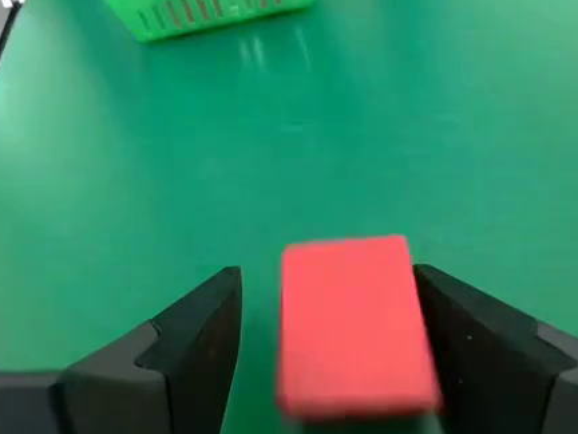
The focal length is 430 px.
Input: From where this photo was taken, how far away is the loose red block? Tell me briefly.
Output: Approximately 0.087 metres.
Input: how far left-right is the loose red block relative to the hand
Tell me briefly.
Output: Just about 0.004 metres to the right.
